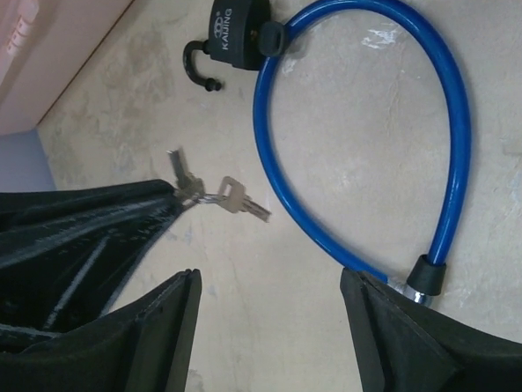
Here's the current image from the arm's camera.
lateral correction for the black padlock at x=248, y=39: Left.
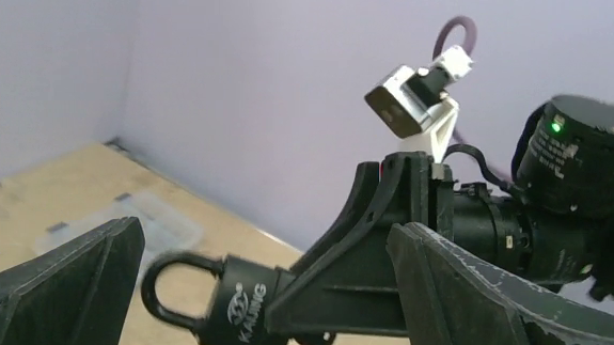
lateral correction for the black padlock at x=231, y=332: Left.
